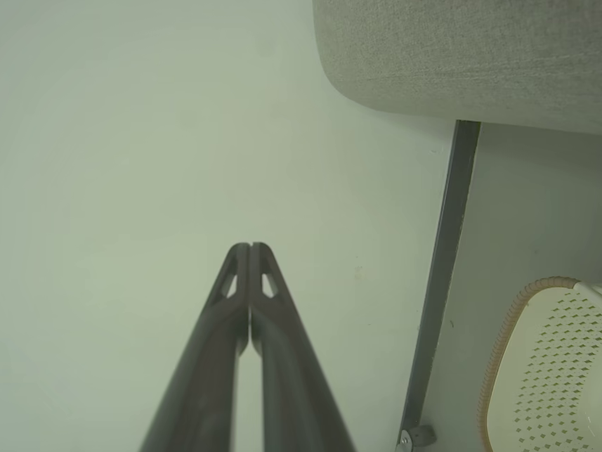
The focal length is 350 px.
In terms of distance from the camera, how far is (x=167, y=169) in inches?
21.01

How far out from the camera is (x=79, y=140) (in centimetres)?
48.0

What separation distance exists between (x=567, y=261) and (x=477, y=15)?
45.8 cm

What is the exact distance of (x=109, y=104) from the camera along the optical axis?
0.476 metres

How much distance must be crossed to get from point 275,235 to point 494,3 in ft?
1.591

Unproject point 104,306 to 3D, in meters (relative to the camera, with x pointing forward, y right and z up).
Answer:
(0.582, -0.351, -0.144)

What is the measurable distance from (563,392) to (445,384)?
1.134ft

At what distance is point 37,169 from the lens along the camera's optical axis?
476 millimetres

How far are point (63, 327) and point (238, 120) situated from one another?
18.75 inches

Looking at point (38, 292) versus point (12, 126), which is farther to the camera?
point (38, 292)

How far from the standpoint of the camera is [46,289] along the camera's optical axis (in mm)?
540

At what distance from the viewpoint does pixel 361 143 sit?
1.967 ft

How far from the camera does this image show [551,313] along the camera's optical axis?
1.377 feet

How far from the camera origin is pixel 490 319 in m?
0.659

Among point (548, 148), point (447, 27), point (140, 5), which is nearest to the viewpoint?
point (447, 27)

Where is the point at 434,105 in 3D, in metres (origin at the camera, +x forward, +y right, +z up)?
(0.300, 0.108, 0.098)

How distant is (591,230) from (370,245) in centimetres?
32.0

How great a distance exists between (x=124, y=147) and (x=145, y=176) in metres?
0.052

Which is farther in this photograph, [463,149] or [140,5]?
[463,149]

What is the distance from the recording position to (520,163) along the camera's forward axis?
57.2 cm

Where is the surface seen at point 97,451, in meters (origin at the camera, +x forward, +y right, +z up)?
(0.699, -0.450, -0.503)

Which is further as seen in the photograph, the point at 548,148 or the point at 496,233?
the point at 496,233

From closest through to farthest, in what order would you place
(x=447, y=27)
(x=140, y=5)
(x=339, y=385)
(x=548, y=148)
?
(x=447, y=27) < (x=140, y=5) < (x=548, y=148) < (x=339, y=385)
